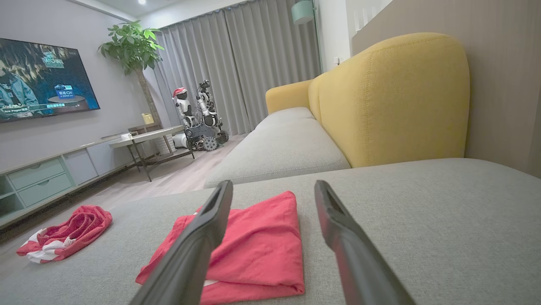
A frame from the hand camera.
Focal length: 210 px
Tell me if the low cabinet at column 38, row 180 is farther away than the spot at column 367, row 282.
(A) Yes (B) No

A

Please give distance of the table at column 144, row 136 from the spot at column 337, row 18.
(A) 1.00 m (B) 2.19 m (C) 10.49 m (D) 4.79 m

B

Quick one: depth of the lit television at column 42, row 80?
(A) 1.99 m (B) 1.25 m

A

I'd like to know the distance between the tall leafy plant at column 133, row 46 and the lit television at column 42, row 80.
(A) 0.65 m (B) 1.32 m

B

How far is the low cabinet at column 38, row 180 located from the spot at column 497, row 50?
(A) 1.97 m (B) 5.59 m (C) 3.95 m (D) 2.79 m

D

